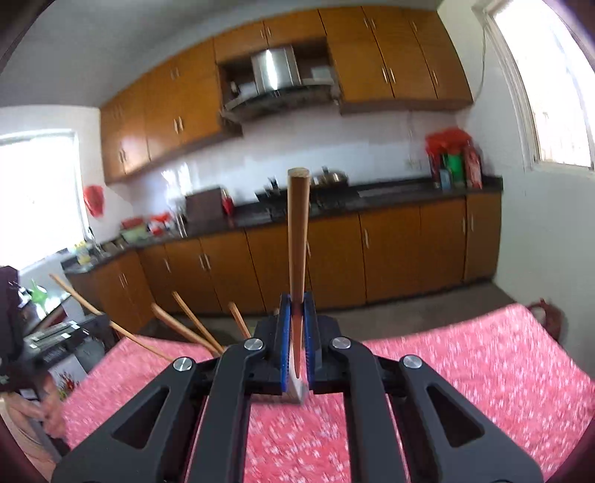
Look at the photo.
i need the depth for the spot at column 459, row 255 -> around 1.38 m
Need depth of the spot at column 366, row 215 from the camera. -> around 1.42 m
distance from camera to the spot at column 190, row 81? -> around 1.45 m
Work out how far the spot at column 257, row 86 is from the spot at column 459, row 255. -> around 2.01 m
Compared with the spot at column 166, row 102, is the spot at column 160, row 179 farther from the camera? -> yes
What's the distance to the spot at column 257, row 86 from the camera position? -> around 1.50 m
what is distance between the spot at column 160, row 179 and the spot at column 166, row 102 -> around 0.91 m
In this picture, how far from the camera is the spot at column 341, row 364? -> around 0.07 m
